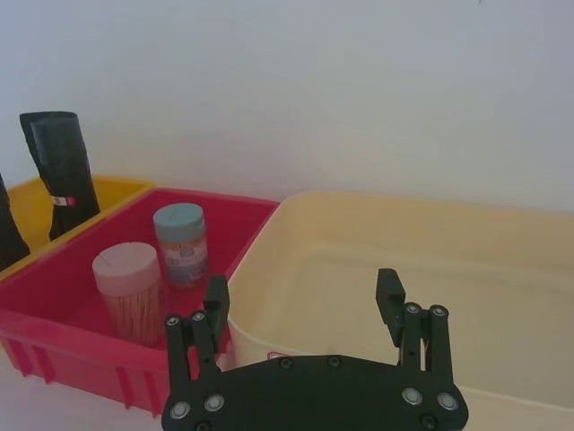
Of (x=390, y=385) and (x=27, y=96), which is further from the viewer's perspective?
(x=27, y=96)

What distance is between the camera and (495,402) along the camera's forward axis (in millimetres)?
171

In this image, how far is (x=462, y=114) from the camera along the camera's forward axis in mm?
347

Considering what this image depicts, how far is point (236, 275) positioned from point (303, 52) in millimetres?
240

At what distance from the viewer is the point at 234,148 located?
443mm

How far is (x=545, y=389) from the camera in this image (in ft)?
0.879

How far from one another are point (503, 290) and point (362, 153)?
205 millimetres

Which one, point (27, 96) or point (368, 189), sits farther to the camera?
point (27, 96)

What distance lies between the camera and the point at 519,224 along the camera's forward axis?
36.2 cm

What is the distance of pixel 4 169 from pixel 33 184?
0.590 feet

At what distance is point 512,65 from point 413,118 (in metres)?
0.094

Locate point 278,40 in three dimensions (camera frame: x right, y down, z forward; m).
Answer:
(-0.011, -0.183, 0.367)

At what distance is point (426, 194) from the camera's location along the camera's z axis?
396 millimetres

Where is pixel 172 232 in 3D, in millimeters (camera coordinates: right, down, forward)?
(-112, 16, 340)

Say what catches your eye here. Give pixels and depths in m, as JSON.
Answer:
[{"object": "small red label", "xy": [69, 201], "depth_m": 0.404}]

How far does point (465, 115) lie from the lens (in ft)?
1.137

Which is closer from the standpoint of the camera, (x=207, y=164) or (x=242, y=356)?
(x=242, y=356)

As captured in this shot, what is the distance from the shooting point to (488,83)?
328 millimetres
